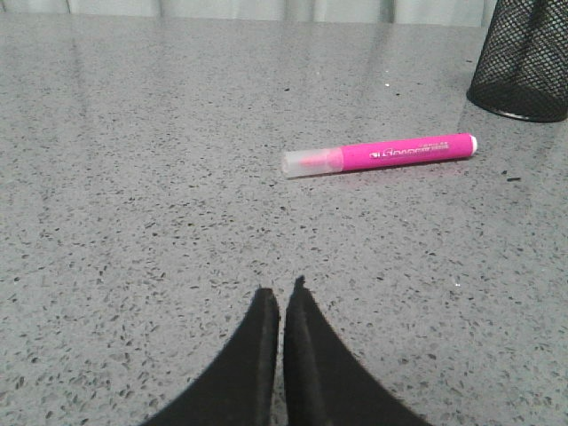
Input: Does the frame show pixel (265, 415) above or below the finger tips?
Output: Below
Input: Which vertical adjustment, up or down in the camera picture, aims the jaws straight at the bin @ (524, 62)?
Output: Up
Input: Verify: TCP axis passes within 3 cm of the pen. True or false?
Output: False
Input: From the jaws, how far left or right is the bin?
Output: Right 18.4 cm
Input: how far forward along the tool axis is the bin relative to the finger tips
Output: 24.7 cm
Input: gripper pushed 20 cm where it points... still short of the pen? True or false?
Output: False
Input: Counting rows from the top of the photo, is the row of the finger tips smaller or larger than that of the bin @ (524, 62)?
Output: Larger
